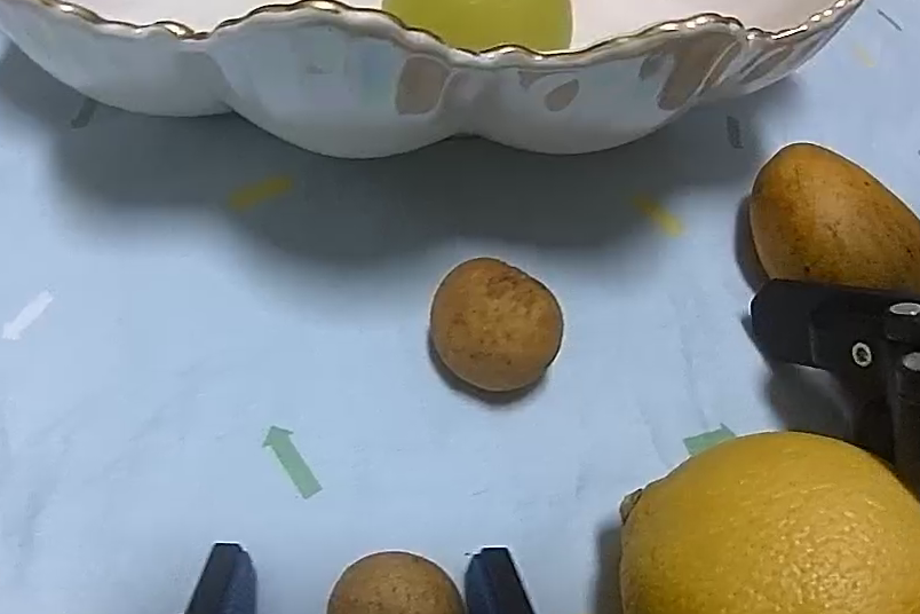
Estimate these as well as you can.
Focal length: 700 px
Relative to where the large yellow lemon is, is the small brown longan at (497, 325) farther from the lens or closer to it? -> farther
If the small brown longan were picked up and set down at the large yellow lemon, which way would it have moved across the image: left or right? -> right
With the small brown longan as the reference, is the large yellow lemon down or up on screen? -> down
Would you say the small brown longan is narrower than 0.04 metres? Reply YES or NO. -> YES.
